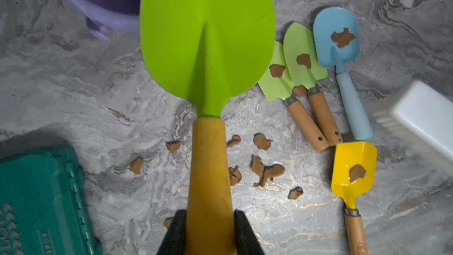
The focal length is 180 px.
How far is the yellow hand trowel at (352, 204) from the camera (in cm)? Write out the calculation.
Actual span ≈ 16.5 cm
Edges: (350, 252), (355, 142)
Span in the image = √((355 − 350)² + (252 − 142)²) = 110 px
Depth = focal length × actual span / span in the image = 180 × 16.5 / 110 = 27.0 cm
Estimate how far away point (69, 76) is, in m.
0.326
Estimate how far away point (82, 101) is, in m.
0.325
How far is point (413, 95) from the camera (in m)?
0.138
